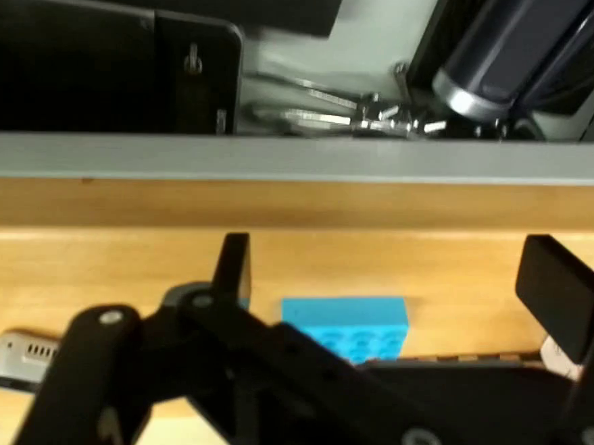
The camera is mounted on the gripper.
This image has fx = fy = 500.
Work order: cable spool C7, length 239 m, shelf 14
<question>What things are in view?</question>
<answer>A blue toy brick, a wooden surface, a grey metal-looking strip, black gripper jaws, a partly visible whitish device and some dark equipment are in view.</answer>
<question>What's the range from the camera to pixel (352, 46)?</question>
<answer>31.6 centimeters.</answer>
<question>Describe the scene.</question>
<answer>A black gripper is held over a light wooden surface, with a blue studded brick between its jaws' reach. A grey strip runs across the picture above the wood, and beyond it are dark equipment and some shiny metal parts. A whitish object with small slots is partly visible at the left.</answer>
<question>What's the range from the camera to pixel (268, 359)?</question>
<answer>8.7 centimeters.</answer>
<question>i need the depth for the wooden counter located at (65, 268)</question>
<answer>23.1 centimeters.</answer>
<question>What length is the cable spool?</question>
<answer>Cable spool C7 is listed with a length of 239 m.</answer>
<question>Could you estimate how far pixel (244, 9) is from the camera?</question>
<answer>27.4 centimeters.</answer>
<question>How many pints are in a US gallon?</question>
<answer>8 pints</answer>
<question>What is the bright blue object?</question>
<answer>It looks like a toy building brick with round studs on one side.</answer>
